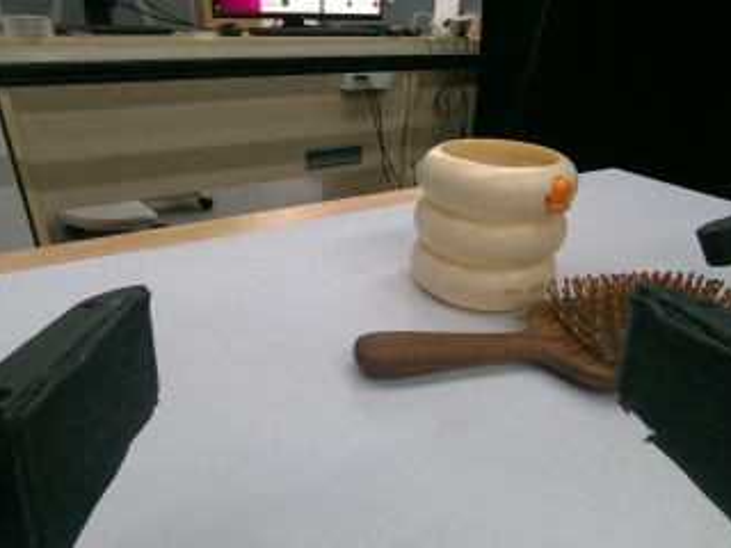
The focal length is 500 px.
### Between the point at (453, 160) and the point at (565, 508), which is nearer the lens?
point at (565, 508)

### Between the point at (90, 377) and the point at (323, 514), which is nearer the lens?
point at (90, 377)

### Between the point at (23, 288) and the point at (222, 450), which is nearer the lens?
point at (222, 450)

### Measure the point at (565, 508) to the point at (222, 450), straight line. Give it in centimeters. Digits only.
14.6

